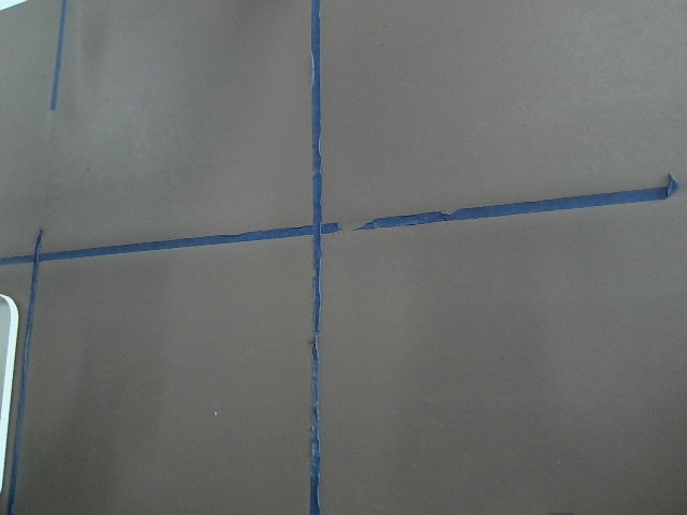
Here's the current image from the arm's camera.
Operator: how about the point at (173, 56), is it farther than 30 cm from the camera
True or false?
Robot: True.
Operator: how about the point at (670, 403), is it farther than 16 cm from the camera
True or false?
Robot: True.
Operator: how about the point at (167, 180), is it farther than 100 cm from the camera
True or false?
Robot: False.
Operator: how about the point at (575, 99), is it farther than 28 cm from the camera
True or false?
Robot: True.
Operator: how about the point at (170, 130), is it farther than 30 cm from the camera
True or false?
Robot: True.
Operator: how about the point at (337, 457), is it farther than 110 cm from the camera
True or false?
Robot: False.
